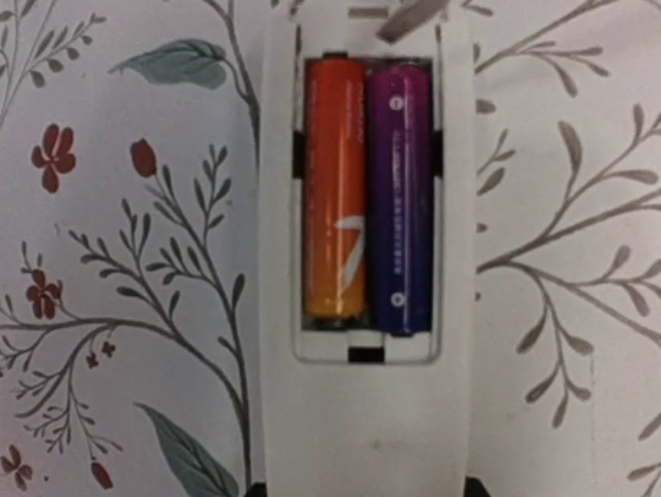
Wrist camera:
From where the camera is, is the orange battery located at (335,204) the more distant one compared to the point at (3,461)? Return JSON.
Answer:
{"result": false}
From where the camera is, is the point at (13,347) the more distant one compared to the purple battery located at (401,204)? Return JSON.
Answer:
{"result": true}
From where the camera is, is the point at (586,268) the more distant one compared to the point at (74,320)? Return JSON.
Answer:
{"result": false}
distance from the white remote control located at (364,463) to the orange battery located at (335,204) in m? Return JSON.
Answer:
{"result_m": 0.043}
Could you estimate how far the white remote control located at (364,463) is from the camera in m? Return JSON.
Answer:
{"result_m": 0.077}
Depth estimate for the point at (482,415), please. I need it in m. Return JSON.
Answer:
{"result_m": 0.094}
